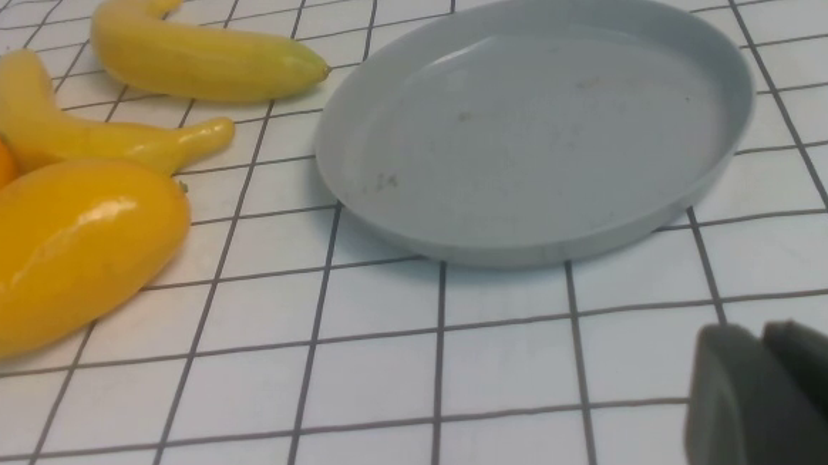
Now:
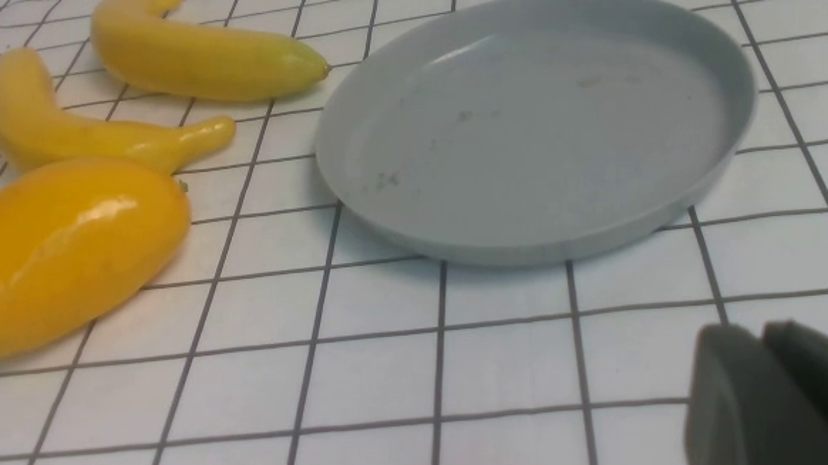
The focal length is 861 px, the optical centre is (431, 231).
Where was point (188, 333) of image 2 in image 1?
[188, 334]
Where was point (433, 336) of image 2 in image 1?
[432, 336]
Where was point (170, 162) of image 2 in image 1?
[169, 164]
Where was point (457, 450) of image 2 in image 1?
[457, 450]
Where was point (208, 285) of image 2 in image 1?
[208, 285]
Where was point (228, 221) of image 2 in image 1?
[228, 221]
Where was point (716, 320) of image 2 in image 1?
[715, 321]
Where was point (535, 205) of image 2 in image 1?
[534, 206]
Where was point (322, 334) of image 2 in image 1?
[322, 335]
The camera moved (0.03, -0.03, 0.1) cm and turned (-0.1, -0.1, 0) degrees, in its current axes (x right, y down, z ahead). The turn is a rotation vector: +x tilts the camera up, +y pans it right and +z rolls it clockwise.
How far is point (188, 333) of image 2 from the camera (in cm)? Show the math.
In image 1: (188, 334)
Lens distortion: small
Corrected for the turn = (188, 334) rotated by (0.1, 0.1, 0) degrees = (190, 332)
Shift in x = 190 − 188 = 2 px, too small to triangulate
Depth by eye ≈ 34.0 cm
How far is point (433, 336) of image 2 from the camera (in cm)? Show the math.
In image 1: (432, 336)
Lens distortion: small
Corrected for the turn = (432, 336) rotated by (0.1, 0.1, 0) degrees = (434, 334)
Shift in y = 334 − 336 = -2 px, too small to triangulate
Depth by eye ≈ 31.3 cm
